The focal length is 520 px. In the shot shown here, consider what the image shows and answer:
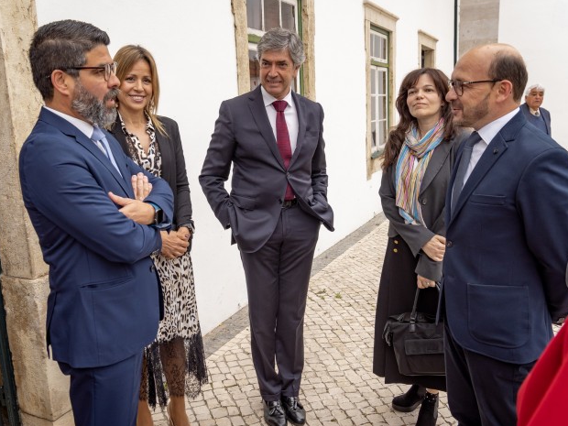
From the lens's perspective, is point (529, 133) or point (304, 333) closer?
point (529, 133)

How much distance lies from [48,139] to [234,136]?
4.66ft

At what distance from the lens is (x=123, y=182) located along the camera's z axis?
78.6 inches

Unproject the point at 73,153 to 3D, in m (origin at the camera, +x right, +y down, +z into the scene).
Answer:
(-0.71, -0.20, 1.75)

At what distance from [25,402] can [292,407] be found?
4.89 ft

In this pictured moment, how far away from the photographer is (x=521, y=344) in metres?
1.90

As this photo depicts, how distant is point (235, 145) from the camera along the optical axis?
10.1ft

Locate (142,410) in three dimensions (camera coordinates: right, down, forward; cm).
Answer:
(-76, 106, 276)

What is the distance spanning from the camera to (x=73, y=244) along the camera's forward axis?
181cm

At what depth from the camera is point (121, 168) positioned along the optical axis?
2.05 m

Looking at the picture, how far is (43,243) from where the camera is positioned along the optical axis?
185 centimetres

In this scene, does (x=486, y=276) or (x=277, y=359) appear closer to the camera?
(x=486, y=276)

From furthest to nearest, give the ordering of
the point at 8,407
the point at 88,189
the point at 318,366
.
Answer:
the point at 318,366, the point at 8,407, the point at 88,189

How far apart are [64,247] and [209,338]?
260 cm

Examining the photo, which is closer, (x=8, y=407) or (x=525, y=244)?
(x=525, y=244)

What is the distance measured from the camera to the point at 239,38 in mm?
4636

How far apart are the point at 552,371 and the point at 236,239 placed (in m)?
2.28

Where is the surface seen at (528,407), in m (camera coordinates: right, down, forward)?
(0.43, 0.35, 0.94)

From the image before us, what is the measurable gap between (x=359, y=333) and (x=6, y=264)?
9.01 feet

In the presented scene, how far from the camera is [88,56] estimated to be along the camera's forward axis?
74.7 inches

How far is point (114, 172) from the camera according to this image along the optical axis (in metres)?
1.94

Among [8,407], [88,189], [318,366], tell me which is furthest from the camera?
[318,366]

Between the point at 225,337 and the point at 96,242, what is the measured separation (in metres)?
2.68
